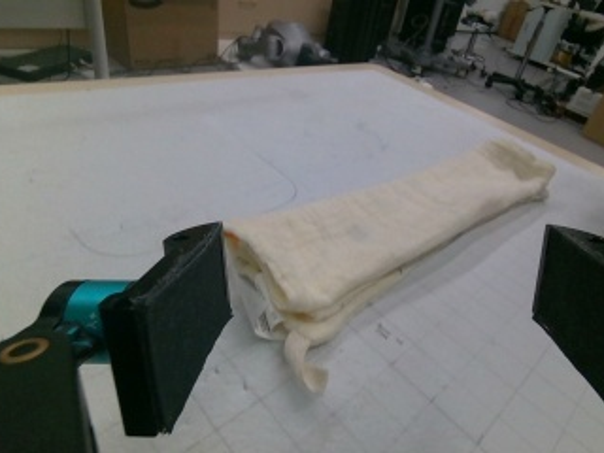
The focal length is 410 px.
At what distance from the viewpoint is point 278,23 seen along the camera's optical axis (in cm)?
246.4

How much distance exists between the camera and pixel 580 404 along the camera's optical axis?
186 mm

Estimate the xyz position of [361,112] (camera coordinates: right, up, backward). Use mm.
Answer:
(68, 129, -456)

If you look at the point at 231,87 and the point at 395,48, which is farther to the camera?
the point at 395,48

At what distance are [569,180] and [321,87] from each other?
0.300 m

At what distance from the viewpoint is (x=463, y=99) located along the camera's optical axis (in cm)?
281.2

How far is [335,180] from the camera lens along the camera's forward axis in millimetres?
323

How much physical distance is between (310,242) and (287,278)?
0.149 feet

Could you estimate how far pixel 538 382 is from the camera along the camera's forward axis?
0.193 metres

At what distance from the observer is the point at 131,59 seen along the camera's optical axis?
214.6 centimetres

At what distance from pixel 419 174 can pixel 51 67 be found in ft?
6.945

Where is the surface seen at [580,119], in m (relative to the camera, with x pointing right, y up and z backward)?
(2.059, 0.791, -2.827)

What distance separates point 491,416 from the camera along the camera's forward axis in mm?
175

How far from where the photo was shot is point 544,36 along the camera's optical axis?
3365 millimetres

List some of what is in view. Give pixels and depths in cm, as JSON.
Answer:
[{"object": "folded cloth", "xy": [385, 231], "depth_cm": 25.0}]

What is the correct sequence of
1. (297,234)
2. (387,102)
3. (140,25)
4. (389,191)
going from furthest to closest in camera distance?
(140,25) > (387,102) > (389,191) > (297,234)

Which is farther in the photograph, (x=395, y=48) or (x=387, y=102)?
(x=395, y=48)

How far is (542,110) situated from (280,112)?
3.160m
